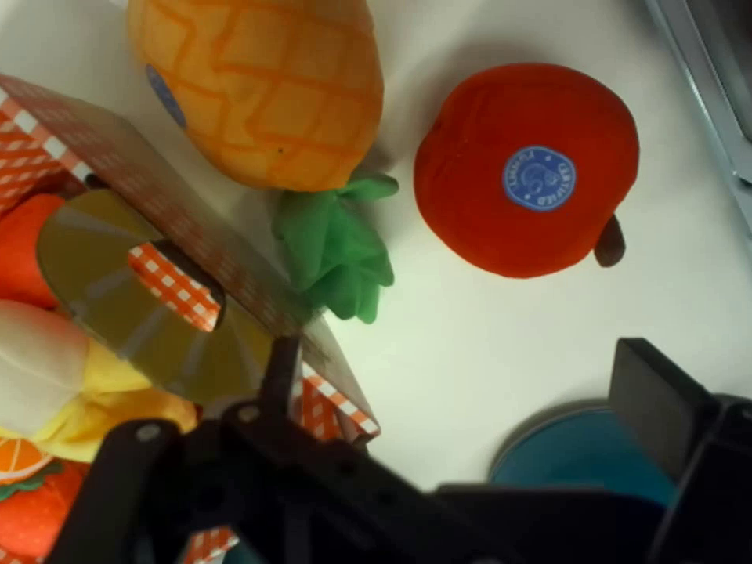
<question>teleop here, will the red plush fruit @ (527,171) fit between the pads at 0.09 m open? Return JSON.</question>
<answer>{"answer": true}</answer>
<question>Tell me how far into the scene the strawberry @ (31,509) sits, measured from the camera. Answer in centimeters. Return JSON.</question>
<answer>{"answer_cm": 30.5}</answer>
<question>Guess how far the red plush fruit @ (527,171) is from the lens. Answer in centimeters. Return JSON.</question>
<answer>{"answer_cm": 19.2}</answer>
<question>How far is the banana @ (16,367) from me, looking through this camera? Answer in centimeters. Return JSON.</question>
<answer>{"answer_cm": 23.3}</answer>
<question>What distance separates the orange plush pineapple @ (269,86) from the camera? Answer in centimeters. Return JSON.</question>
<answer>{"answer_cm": 18.1}</answer>
